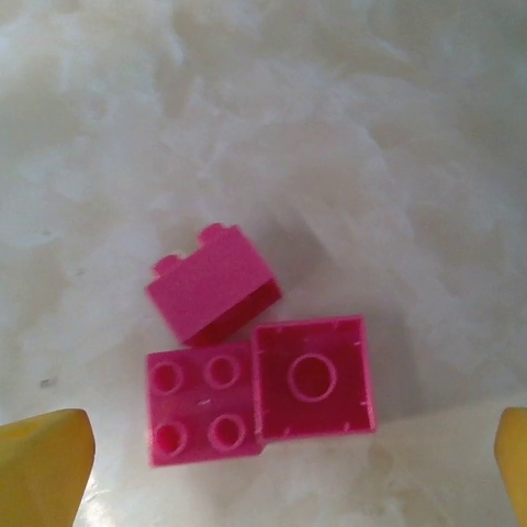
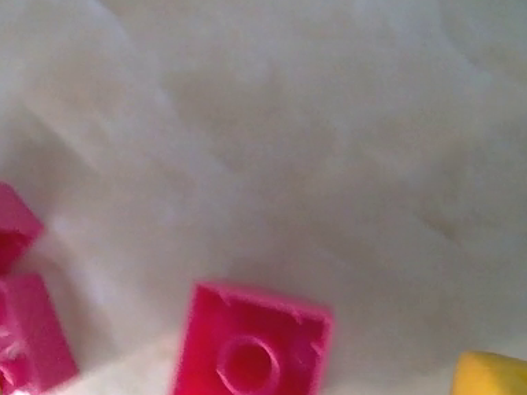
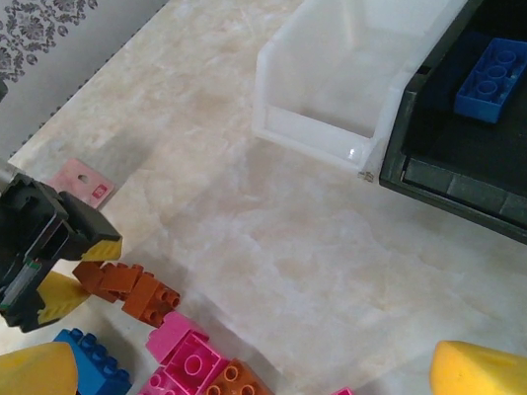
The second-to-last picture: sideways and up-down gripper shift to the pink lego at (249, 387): Right by 0.2 in / down by 1.0 in.
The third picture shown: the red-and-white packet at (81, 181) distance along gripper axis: 13.1 in.
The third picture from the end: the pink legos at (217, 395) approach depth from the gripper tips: 1.0 in.
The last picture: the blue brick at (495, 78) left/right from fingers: Right by 7.0 in.
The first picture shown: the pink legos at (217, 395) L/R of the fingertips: Left.
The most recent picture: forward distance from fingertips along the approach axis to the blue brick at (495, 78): 8.9 in.
